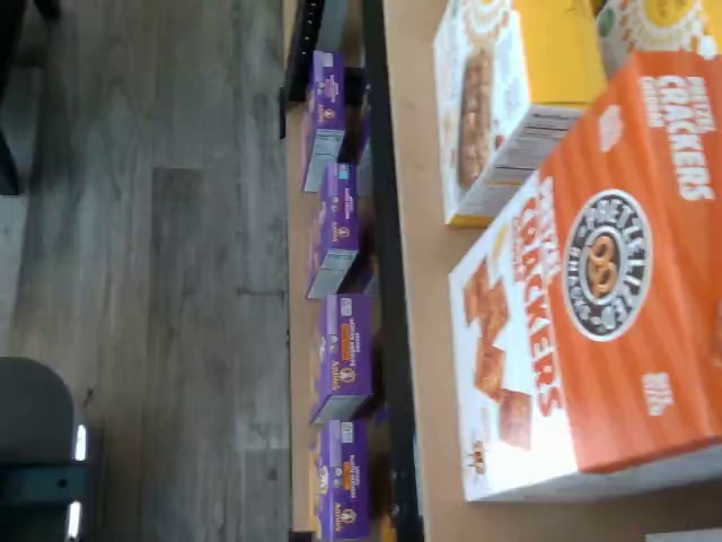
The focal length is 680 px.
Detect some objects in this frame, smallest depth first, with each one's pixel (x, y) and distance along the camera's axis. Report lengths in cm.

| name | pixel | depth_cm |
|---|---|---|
| orange cracker box | [587, 320] | 26.1 |
| yellow granola bar box | [513, 77] | 35.2 |
| gray chair | [49, 478] | 67.0 |
| purple snack box | [342, 512] | 79.9 |
| purple snack box | [342, 379] | 86.1 |
| purple snack box | [334, 245] | 93.3 |
| purple snack box | [324, 121] | 100.4 |

